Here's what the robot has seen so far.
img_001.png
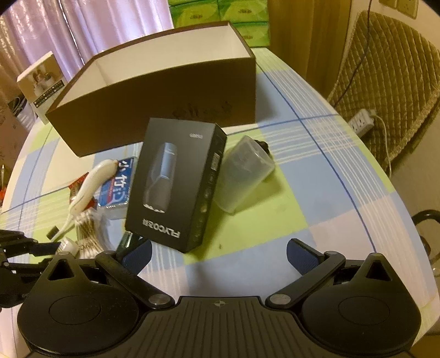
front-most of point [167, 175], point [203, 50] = Point [167, 175]
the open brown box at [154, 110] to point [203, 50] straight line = 25 cm
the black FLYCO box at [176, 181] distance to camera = 19 cm
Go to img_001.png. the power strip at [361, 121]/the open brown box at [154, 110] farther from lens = The power strip
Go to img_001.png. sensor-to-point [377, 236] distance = 20 cm
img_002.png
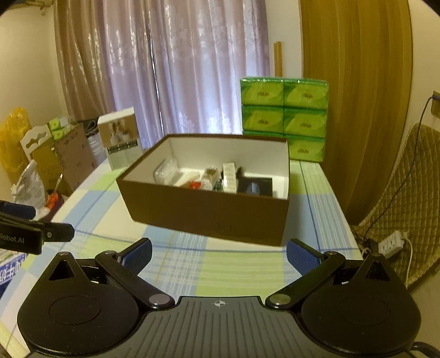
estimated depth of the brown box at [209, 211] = 36 cm
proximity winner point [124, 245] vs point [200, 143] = Point [124, 245]
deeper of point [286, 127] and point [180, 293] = Point [286, 127]
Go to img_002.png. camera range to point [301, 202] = 47 cm
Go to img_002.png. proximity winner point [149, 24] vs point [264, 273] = Point [264, 273]
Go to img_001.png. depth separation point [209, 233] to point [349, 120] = 47 cm
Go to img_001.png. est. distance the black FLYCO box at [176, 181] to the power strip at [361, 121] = 71 cm
